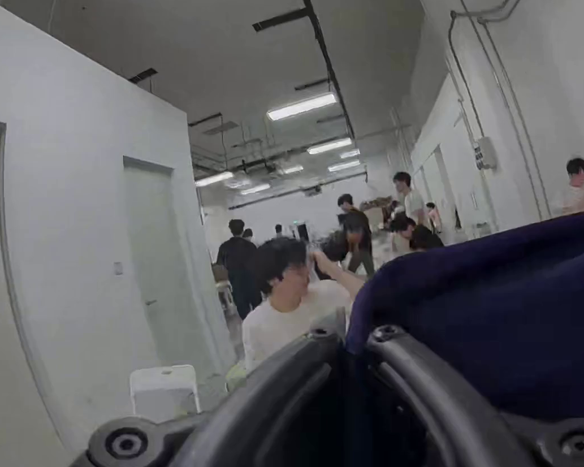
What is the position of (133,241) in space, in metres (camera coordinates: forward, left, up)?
(2.742, 1.435, -0.110)

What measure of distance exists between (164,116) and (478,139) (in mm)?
3862

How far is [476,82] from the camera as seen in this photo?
3006 millimetres

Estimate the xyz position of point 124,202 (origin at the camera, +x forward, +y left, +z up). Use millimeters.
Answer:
(2612, 1479, 215)

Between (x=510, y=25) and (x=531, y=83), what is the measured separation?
0.80 m

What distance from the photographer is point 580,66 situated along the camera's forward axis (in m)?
1.73

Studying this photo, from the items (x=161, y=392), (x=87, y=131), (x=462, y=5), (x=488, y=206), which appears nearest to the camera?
(x=161, y=392)

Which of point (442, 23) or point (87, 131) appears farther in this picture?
point (442, 23)

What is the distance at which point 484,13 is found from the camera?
2.69 m

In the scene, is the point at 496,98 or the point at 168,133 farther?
the point at 168,133

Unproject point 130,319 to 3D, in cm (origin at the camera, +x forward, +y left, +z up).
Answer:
(241.4, 132.3, -72.1)

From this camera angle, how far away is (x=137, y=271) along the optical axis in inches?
106.36

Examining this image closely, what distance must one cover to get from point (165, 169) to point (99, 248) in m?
1.40

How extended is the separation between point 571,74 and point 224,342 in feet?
15.32

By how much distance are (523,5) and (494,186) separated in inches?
88.75

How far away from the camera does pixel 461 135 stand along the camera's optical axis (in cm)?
404.4

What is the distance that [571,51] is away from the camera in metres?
1.76

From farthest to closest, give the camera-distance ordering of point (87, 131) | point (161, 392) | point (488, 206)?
1. point (488, 206)
2. point (87, 131)
3. point (161, 392)

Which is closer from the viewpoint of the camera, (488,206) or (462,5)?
(462,5)

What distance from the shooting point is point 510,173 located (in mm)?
2876

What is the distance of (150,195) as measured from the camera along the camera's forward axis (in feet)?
10.16

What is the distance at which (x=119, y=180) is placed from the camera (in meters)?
2.58

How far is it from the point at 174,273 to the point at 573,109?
4.32 meters
